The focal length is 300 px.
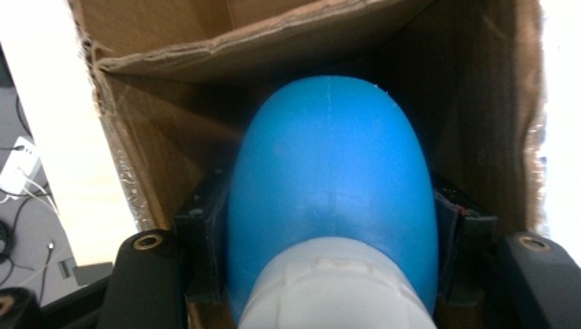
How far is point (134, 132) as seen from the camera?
8.0 centimetres

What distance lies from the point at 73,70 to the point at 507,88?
31.4cm

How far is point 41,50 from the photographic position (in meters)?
0.259

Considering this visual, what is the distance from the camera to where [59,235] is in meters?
1.068

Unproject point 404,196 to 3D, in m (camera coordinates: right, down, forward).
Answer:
(0.028, 0.008, 0.074)

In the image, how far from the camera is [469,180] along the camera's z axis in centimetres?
7.9

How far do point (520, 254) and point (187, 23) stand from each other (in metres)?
0.145

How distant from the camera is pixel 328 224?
0.226 ft

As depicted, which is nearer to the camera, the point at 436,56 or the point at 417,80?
the point at 436,56

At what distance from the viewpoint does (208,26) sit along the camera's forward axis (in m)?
0.167

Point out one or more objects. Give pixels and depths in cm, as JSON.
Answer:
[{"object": "open cardboard box", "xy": [493, 103], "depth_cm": 7.5}]

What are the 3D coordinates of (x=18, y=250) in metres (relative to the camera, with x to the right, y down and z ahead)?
(-1.012, 0.316, 1.098)

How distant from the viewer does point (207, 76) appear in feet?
0.363

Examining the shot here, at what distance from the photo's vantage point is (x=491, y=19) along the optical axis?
0.226ft

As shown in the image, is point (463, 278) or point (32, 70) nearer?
point (463, 278)

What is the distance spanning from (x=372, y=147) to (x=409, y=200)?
0.016 meters

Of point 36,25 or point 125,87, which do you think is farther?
point 36,25

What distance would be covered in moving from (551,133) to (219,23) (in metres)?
0.247
